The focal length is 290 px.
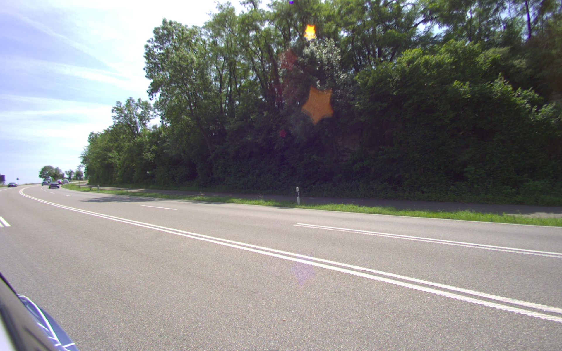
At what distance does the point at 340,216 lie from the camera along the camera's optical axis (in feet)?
36.7

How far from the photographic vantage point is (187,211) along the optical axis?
1447cm

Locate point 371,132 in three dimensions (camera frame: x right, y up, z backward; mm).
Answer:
(7803, 3325, -23964)

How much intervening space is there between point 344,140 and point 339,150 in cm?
98

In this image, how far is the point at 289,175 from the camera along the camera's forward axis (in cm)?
2551

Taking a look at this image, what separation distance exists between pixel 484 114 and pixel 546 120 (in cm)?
271

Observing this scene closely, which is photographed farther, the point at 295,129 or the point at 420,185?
the point at 295,129

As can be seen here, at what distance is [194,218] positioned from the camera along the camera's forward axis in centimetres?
1174

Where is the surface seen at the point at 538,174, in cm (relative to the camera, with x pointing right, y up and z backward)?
(1335, 0, -1488)

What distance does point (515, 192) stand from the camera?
14875 millimetres

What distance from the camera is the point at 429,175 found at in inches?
709

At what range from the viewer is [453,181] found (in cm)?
1757

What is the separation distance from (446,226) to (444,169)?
10.8 m

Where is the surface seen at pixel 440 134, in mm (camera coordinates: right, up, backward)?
(9595, 2265, -17105)

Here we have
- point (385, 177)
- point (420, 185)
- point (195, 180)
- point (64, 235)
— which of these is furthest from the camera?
point (195, 180)

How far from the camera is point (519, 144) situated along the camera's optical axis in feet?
51.6

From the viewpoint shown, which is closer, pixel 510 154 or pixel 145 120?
pixel 510 154

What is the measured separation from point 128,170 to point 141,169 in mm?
8713

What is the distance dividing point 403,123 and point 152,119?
49335mm

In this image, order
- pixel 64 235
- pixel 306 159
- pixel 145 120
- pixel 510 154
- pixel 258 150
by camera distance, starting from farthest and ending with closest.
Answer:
pixel 145 120 > pixel 258 150 > pixel 306 159 > pixel 510 154 > pixel 64 235

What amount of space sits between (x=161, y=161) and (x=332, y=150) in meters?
29.1

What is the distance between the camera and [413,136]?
59.7ft

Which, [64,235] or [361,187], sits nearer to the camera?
[64,235]
